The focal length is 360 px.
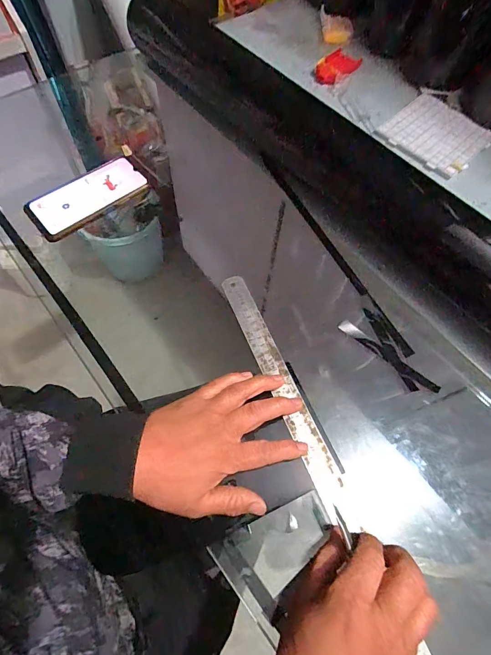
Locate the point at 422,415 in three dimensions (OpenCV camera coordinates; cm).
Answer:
(19.5, 9.6, 39.6)

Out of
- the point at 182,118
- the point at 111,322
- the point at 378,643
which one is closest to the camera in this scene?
the point at 378,643

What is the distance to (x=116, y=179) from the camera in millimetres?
518

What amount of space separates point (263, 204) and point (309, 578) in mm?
991

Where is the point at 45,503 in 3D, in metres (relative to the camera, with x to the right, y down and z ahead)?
(-0.167, 0.147, 0.300)

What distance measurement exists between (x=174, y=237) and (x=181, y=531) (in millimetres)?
941

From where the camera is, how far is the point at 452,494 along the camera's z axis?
0.364 meters

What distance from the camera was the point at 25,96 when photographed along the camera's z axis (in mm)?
971

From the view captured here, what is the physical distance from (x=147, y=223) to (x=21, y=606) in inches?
39.70

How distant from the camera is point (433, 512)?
357 millimetres

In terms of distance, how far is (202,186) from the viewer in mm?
1052

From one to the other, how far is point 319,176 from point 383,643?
20.58 inches

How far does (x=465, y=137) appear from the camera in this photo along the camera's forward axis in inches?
22.65

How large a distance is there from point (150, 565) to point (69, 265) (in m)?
1.108

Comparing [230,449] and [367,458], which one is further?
[367,458]

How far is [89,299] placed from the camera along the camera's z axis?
1341 millimetres

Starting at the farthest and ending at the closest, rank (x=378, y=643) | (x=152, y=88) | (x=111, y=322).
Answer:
(x=111, y=322), (x=152, y=88), (x=378, y=643)

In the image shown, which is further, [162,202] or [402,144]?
[162,202]

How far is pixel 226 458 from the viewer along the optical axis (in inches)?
13.21

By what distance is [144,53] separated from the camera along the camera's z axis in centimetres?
64.3

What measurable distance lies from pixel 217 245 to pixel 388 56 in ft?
2.248

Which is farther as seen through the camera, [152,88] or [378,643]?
[152,88]

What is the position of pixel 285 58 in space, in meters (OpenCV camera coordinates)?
(0.071, -0.483, 0.645)
